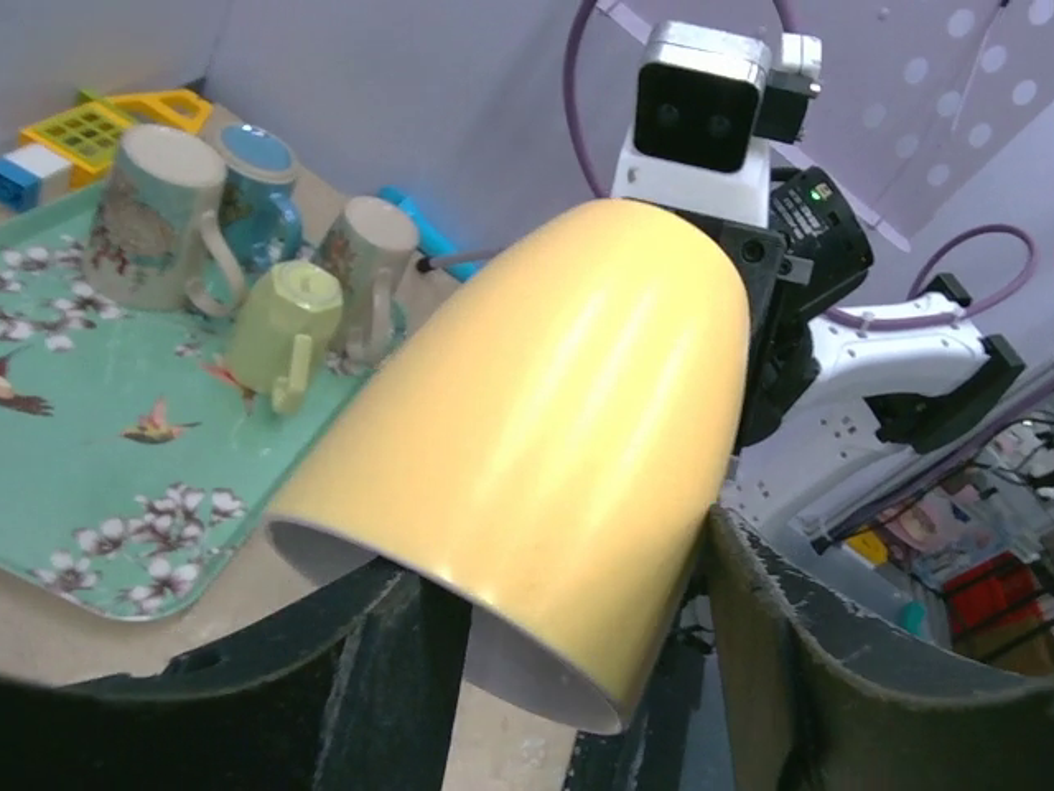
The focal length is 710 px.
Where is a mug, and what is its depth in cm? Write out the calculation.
Location: (153, 234)
Edge pixels: (153, 309), (200, 141)
Apparent size = sqrt((200 - 153)**2 + (309 - 141)**2) = 174 px
Actual size ~ 15.4 cm
Distance = focal length * actual size / apparent size = 710 * 15.4 / 174 = 62.8 cm
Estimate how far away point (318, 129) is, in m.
0.876
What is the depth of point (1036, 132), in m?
0.728
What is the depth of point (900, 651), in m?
0.073
